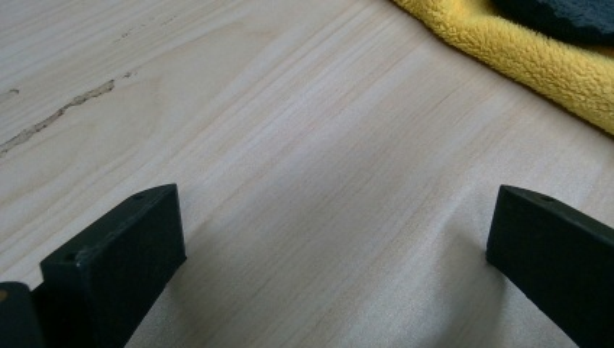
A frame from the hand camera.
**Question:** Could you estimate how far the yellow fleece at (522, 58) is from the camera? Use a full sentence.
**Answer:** The z-distance from the camera to the yellow fleece at (522, 58) is 4.9 inches.

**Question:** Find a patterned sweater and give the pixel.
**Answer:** I can't answer that: there isn't a patterned sweater in the photo.

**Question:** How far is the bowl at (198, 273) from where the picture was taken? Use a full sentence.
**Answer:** I can't spot any bowl.

